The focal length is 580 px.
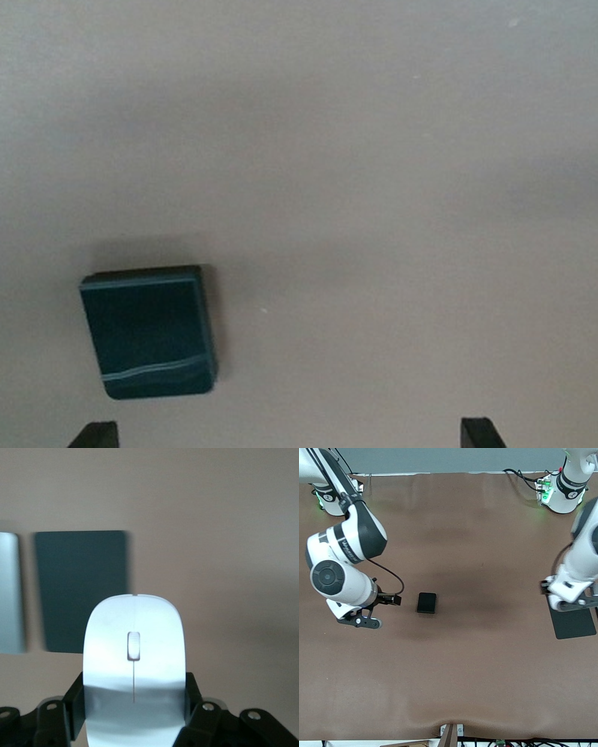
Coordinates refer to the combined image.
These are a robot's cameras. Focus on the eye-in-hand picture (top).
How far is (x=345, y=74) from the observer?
31.8cm

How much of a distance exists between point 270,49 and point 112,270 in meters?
0.167

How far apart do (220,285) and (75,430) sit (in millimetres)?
154

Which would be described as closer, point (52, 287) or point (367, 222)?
point (367, 222)

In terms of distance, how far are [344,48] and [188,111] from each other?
0.308ft

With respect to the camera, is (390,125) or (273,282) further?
(273,282)

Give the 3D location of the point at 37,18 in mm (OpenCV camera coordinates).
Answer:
(-142, -111, 319)

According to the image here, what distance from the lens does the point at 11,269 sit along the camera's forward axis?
369 mm

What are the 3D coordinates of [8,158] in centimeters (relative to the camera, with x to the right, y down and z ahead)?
(-16.9, -3.9, 34.6)

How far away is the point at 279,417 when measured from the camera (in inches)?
15.53

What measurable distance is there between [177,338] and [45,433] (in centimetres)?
13.6

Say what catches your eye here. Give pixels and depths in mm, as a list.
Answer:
- phone (150, 331): 358 mm

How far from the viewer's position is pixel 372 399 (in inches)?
15.18

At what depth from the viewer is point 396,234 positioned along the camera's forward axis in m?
0.346

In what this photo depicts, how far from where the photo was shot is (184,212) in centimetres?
35.0

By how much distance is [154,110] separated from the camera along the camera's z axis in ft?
1.086

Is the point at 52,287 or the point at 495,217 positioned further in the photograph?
the point at 52,287

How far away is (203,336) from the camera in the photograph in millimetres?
358
